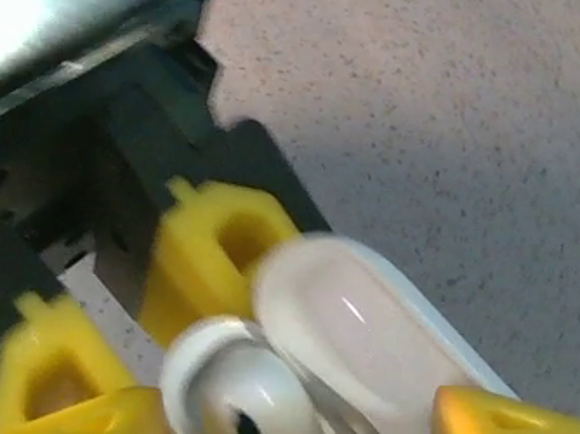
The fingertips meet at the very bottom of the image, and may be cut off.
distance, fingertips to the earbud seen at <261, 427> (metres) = 0.006
